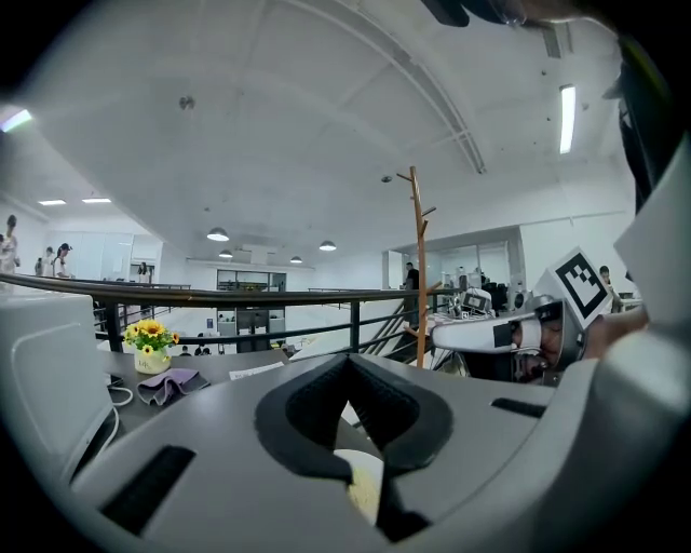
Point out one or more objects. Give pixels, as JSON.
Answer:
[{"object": "purple cloth", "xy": [171, 383]}, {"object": "black railing", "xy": [270, 294]}]

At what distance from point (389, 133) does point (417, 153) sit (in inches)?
29.46

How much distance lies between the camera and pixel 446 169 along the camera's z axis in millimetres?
2808

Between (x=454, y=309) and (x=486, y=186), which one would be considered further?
(x=486, y=186)

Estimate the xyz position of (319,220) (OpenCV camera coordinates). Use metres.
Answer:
(-0.861, -1.884, 5.271)

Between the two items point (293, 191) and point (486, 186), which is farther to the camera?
point (293, 191)

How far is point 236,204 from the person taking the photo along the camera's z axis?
3.762 meters

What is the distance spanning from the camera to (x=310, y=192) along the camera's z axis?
12.610 feet

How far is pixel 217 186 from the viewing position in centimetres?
292.5

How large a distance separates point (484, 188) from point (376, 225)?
9.410ft

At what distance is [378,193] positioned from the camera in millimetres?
3936

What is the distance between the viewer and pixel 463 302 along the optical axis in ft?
5.160

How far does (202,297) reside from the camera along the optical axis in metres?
0.603

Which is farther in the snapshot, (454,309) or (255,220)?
(255,220)

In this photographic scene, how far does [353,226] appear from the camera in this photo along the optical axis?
17.207ft

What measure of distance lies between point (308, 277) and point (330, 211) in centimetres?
278.8

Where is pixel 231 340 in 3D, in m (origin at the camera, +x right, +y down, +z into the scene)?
(-0.558, 0.314, 0.686)

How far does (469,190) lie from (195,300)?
14.542ft
